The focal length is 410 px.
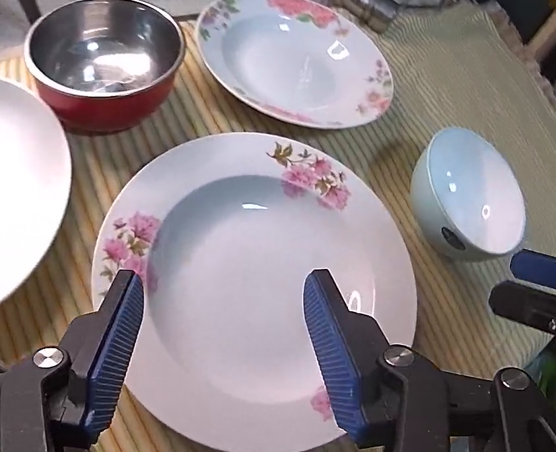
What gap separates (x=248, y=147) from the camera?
0.27m

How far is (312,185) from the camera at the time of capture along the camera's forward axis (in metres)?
0.28

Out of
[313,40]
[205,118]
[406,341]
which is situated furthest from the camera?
[313,40]

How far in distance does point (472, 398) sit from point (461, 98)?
0.44m

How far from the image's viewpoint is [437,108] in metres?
0.41

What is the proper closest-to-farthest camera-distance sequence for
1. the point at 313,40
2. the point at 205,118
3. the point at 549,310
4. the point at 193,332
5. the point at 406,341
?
the point at 549,310 < the point at 193,332 < the point at 406,341 < the point at 205,118 < the point at 313,40

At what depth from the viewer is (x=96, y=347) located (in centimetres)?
8.0

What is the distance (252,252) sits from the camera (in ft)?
0.86

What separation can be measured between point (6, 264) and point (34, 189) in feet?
0.18

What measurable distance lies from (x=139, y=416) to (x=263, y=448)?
7.0 cm

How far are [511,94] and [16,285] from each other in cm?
58.7

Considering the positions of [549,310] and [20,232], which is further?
[20,232]

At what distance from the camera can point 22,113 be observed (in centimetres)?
22.3

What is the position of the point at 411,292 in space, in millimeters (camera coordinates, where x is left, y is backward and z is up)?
(-90, -262, -46)

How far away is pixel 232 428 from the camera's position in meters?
0.19

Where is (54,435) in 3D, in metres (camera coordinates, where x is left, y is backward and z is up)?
(0.039, -0.059, -0.040)

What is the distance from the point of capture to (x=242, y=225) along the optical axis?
26.7 centimetres

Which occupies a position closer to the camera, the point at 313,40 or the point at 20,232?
the point at 20,232

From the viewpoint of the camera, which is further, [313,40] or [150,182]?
[313,40]

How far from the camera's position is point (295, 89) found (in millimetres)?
336

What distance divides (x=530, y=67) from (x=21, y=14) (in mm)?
717

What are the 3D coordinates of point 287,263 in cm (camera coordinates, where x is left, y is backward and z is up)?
(-0.7, -26.8, -2.5)

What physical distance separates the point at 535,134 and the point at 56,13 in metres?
0.57
